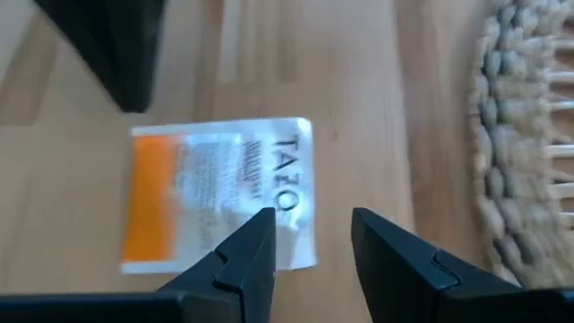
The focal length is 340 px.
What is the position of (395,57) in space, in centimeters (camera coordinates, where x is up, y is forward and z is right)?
(4.9, 15.8, 5.1)

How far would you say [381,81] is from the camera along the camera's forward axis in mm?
155

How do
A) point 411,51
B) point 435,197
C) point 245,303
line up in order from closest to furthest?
point 245,303 < point 435,197 < point 411,51

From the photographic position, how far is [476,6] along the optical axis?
161 mm

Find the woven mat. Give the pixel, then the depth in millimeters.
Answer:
(544, 131), 135 millimeters

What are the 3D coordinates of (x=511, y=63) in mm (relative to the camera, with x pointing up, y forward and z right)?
(42, 145, 97)

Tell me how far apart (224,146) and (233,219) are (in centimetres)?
3.4

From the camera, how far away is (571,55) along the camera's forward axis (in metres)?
0.14

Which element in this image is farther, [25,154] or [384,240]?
[25,154]

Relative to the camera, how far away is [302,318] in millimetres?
128

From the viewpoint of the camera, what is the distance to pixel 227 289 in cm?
5.8

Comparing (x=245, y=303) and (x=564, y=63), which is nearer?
(x=245, y=303)

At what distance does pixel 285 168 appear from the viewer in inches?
5.79

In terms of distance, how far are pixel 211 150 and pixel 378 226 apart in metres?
0.09

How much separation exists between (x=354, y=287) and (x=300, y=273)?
21 mm

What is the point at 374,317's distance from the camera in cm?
8.7

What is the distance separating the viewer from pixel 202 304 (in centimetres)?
3.9

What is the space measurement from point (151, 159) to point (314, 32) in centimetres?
10.0
